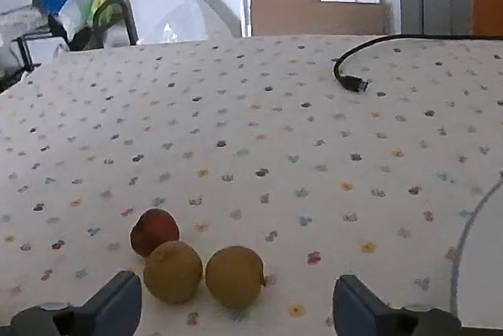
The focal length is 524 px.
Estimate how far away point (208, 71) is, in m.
0.458
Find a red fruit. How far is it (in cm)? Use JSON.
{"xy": [155, 232], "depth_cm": 25.0}
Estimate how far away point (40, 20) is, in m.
1.897
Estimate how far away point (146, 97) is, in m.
0.437
